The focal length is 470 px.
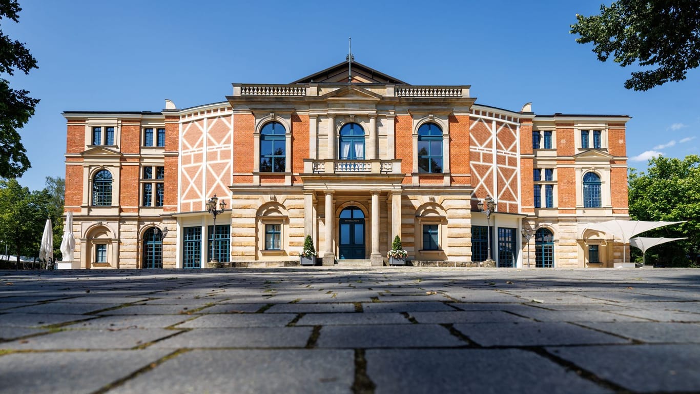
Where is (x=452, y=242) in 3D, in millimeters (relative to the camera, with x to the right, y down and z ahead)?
(5710, 2549, 26172)

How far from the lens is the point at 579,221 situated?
33.3 meters

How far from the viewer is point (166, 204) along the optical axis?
31.6m

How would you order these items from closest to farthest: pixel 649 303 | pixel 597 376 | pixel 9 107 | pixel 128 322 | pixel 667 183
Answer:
pixel 597 376, pixel 128 322, pixel 649 303, pixel 9 107, pixel 667 183

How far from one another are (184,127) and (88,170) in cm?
751

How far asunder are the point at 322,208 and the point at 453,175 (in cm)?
770

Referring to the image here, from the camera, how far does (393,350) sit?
2.20m

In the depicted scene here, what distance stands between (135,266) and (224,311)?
31.4 m

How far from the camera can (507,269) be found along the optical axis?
71.8 ft

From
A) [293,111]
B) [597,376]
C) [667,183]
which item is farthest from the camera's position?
[667,183]

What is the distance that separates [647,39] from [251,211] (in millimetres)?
19817

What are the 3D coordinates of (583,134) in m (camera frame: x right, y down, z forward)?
(17.11, -4.59, 34.44)

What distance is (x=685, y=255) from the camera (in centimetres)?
4041

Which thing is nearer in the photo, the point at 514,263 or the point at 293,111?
the point at 293,111

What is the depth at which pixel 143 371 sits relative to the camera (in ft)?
5.90

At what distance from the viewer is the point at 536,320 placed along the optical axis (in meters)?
3.18

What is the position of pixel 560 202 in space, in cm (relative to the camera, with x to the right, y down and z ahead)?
(1502, 38, 3362)

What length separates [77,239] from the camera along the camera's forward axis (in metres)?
31.7

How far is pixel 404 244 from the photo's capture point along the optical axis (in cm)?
2586

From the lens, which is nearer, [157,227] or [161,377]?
[161,377]

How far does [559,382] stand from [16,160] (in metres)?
20.9

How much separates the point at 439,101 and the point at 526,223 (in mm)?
11527

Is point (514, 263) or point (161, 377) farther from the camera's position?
point (514, 263)
